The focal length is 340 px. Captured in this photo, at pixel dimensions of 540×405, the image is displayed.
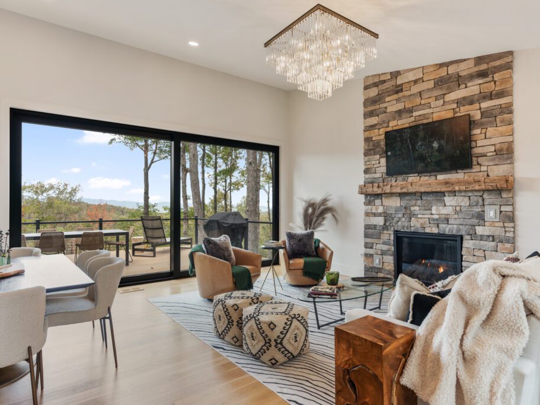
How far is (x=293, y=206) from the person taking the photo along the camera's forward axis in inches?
259

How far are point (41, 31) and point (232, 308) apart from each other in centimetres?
407

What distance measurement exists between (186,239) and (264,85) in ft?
10.4

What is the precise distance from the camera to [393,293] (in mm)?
1799

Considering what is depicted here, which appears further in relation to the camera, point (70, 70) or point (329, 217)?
point (329, 217)

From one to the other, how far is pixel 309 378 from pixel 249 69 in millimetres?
4660

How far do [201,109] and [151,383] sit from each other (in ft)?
13.9

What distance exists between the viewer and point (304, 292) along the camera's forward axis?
449cm

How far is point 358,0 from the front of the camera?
10.6ft

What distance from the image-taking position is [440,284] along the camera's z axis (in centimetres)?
205

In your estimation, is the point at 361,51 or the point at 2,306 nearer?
the point at 2,306

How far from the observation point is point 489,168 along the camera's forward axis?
163 inches

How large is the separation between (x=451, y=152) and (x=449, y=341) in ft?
12.5

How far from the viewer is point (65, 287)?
2031 millimetres

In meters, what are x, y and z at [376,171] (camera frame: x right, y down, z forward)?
(1.66, -0.49, 5.23)

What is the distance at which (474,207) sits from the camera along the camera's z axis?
424cm

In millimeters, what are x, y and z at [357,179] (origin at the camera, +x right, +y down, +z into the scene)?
(1444, -380, 5504)

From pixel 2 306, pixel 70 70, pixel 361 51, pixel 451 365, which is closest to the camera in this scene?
pixel 451 365

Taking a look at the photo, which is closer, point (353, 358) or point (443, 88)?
point (353, 358)

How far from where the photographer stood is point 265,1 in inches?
133

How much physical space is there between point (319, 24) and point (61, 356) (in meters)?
3.62

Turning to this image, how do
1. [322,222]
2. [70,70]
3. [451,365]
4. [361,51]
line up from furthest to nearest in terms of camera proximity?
[322,222] > [70,70] > [361,51] > [451,365]

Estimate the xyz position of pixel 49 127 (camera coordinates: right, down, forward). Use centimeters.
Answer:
(-285, -97, 439)
